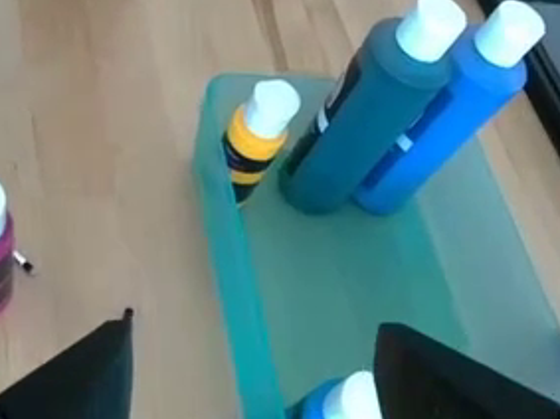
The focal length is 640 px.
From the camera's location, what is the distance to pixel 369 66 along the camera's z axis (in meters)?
0.350

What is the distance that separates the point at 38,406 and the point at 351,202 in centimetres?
40.6

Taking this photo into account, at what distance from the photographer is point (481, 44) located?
0.363 meters

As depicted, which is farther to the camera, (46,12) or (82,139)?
(46,12)

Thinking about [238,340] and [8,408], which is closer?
[8,408]

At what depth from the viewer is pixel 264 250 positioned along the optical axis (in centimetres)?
42.1

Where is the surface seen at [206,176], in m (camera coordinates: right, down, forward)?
(-0.047, -0.020, 0.398)

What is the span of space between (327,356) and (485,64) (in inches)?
7.48

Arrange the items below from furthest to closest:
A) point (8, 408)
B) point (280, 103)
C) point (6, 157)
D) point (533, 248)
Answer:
point (533, 248)
point (6, 157)
point (280, 103)
point (8, 408)

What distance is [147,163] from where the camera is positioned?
1.386 feet

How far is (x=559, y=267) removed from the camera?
508 millimetres

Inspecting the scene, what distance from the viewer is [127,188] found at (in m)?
0.407

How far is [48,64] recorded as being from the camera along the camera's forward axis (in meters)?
0.435

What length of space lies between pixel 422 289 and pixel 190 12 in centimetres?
27.4

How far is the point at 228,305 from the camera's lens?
374mm

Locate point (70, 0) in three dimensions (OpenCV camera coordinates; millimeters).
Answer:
(-157, -156, 471)

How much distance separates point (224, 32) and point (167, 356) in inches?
10.62

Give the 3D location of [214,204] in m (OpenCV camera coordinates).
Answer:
(-0.040, -0.003, 0.382)

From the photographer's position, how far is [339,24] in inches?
22.11

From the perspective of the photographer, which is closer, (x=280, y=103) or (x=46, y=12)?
(x=280, y=103)

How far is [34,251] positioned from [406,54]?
0.765ft

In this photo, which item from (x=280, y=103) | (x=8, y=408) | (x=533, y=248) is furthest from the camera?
(x=533, y=248)

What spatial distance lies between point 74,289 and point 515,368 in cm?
29.4
